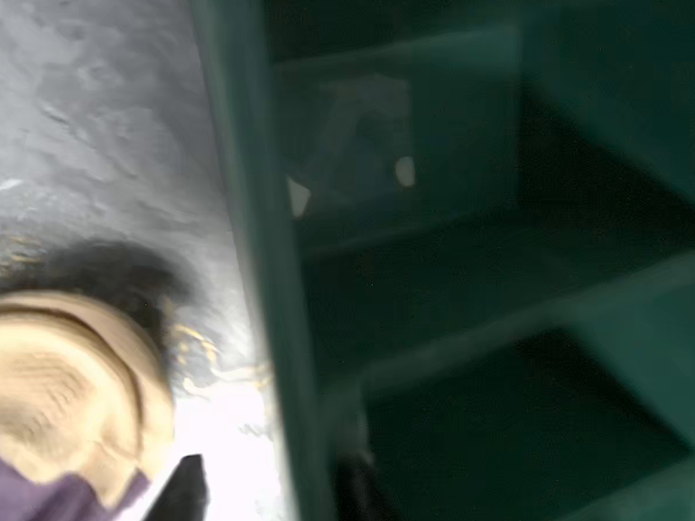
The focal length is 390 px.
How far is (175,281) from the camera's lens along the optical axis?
0.118 meters

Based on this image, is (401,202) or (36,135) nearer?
(36,135)

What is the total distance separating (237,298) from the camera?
128 mm

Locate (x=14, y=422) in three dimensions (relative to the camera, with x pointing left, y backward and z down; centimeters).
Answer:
(9.5, -9.6, 4.3)

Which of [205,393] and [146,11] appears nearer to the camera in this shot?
[146,11]

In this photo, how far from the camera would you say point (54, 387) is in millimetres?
99

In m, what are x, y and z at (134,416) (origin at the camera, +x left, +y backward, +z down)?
(0.065, -0.108, 0.044)

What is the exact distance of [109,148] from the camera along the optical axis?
0.102m

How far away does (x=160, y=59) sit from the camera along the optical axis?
0.103 meters

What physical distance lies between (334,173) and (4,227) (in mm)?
100

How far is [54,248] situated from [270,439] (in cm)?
9.9

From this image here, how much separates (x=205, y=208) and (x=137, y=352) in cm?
4.5

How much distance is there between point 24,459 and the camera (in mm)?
97

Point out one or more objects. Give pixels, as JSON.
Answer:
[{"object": "tray wall", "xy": [268, 173]}]

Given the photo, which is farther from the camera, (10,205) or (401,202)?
(401,202)

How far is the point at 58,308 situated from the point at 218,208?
0.174 ft

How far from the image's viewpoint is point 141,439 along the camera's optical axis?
112 millimetres

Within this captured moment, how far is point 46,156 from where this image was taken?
95mm
